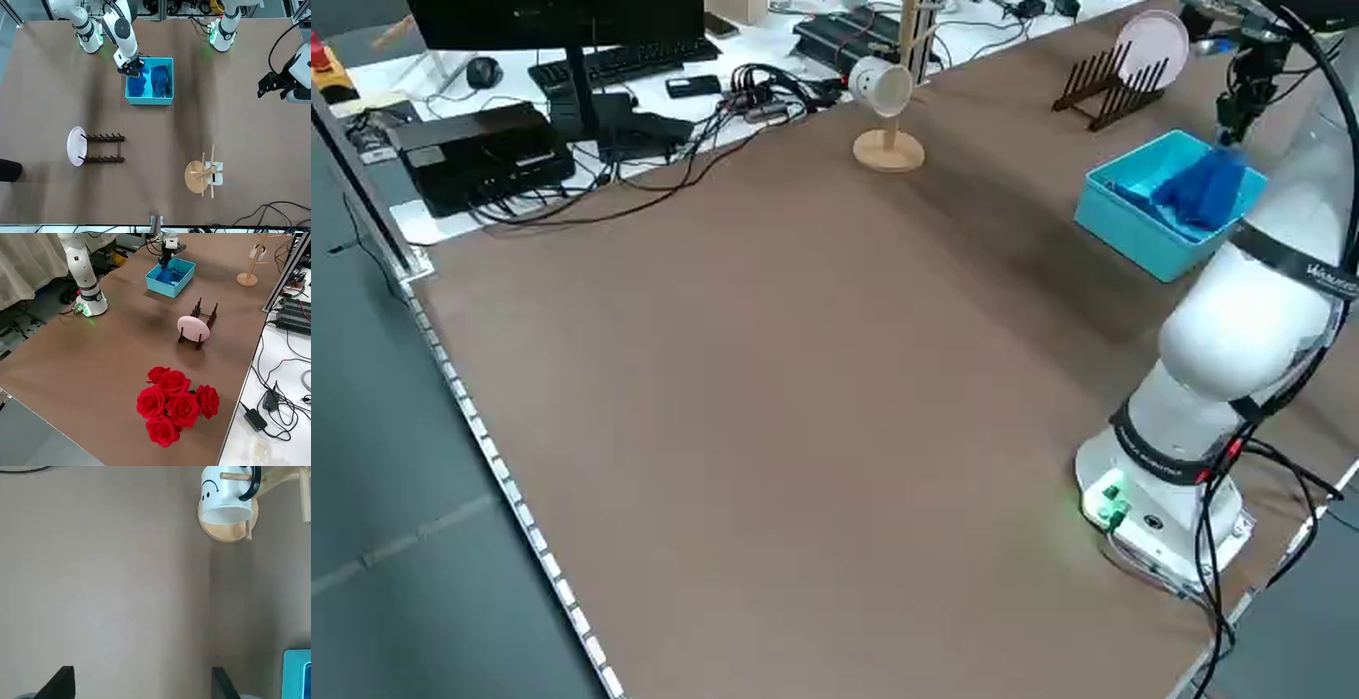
Input: Where along the depth axis is the small off-white mug @ (225, 490), counting from the camera, in inches? Round it. Don't use digits.
Output: fifteen inches
Input: Where along the depth axis is the spot at (30, 517), counting from the camera, in inches? Round it. Don't use digits.
Output: twenty-three inches
Input: Where along the depth axis is the spot at (205, 556), counting from the camera, in inches? Round it. Don't use digits.
Output: twenty-four inches
Input: Where along the depth axis is the spot at (116, 531), counting from the camera, in inches? Round it. Don't use digits.
Output: twenty-four inches
Input: Where along the depth axis is the spot at (296, 539), counting from the camera, in inches? Round it. Don't use digits.
Output: twenty-four inches
